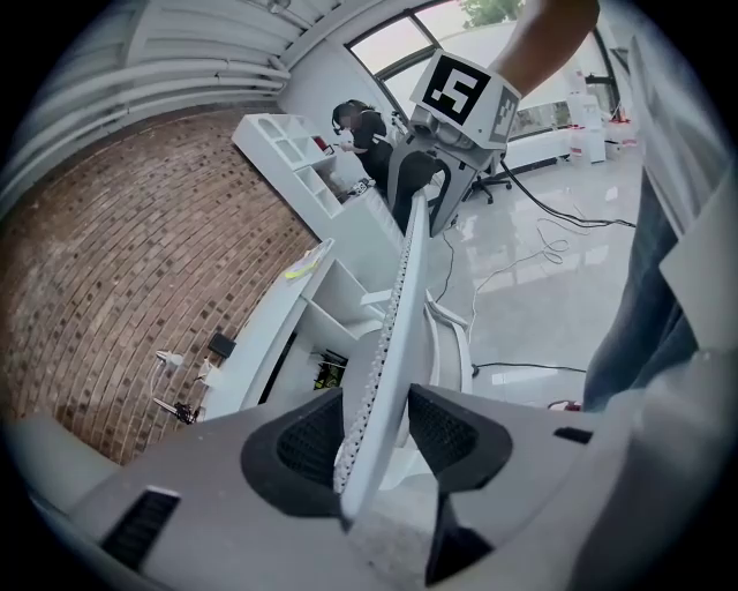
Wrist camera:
> Say the depth of the spot at (300,353). I need it in centimetres. Digits only.
109.8
> whats closer to the camera the spot at (376,233) or the spot at (450,300)
spot at (450,300)
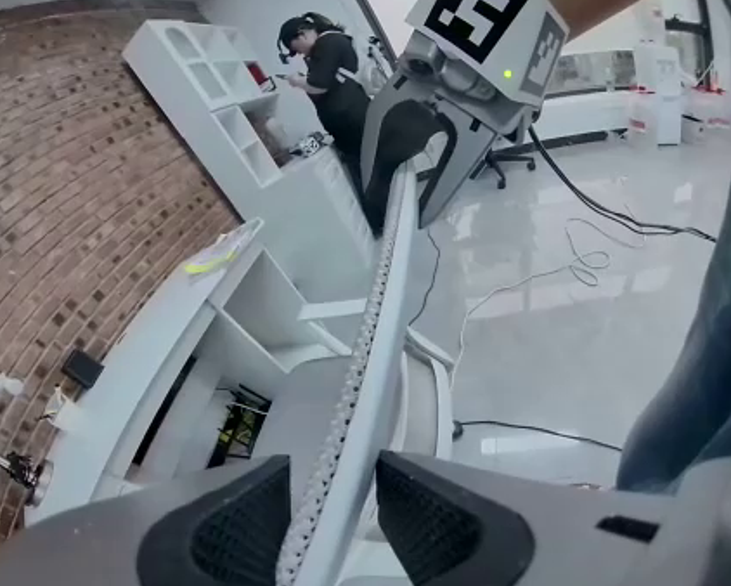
> Say the depth of the spot at (326,271). I need it in centimetres. Digits only.
175.7
> whats closer to the camera the spot at (243,319) or the spot at (305,283)
spot at (243,319)
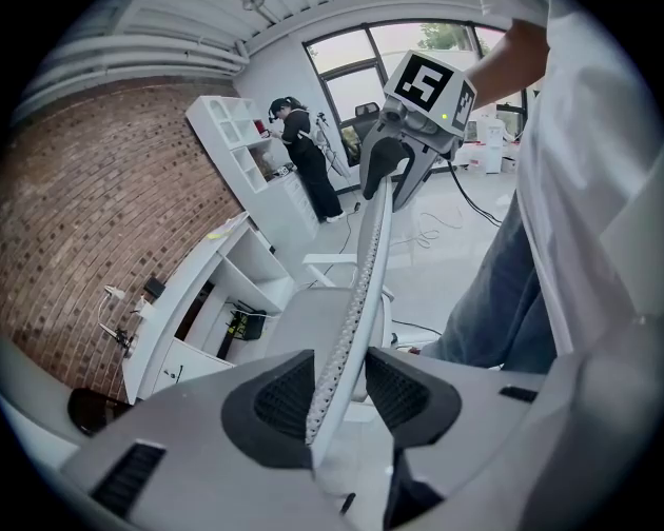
> Say the depth of the spot at (287,180). I need it in centimetres. Digits only.
147.1
> whats closer to the camera the spot at (238,286) or the shelves at (245,154)
spot at (238,286)
